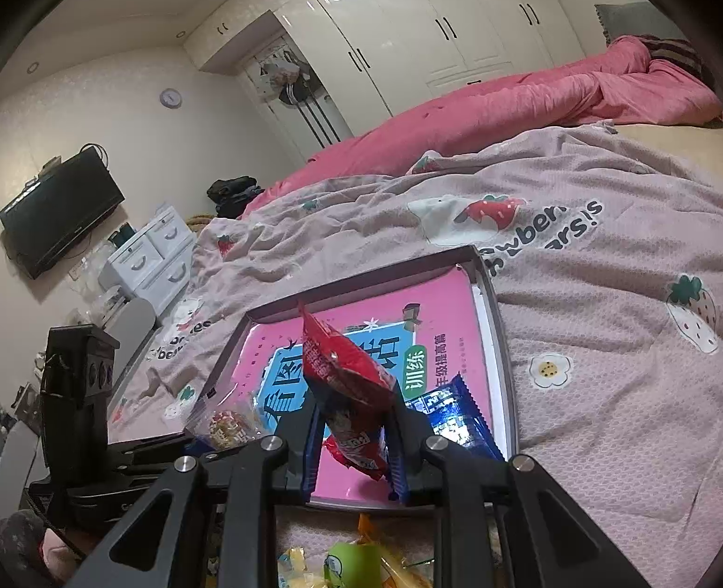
The pink duvet @ <499, 103> is at a depth of 519 mm.
Going straight from the pink duvet @ <499, 103> to the long red packet @ <347, 375> covers 731 mm.
Looking through the camera, the long red packet @ <347, 375> is about 86 mm away.
The surface at <386, 74> lies at roughly 1895 mm from the camera.
The scene depth at the surface at <169, 376> is 382 mm.
The z-distance from the camera to the surface at <469, 306> is 236 mm.
Weighing the surface at <144, 468> against the surface at <222, 413> for camera distance, the nearer is the surface at <144, 468>.
